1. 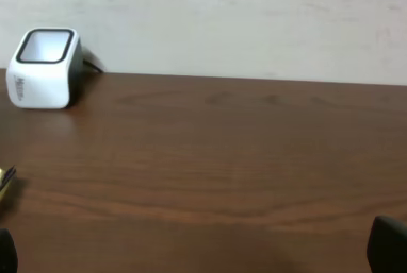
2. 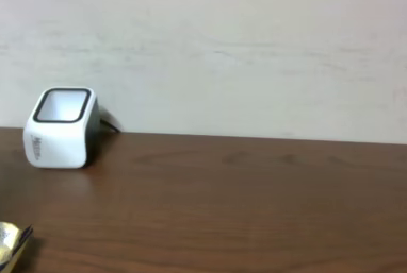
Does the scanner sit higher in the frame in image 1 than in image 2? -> yes
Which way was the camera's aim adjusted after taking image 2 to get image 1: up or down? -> down
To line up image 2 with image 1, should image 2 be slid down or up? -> up
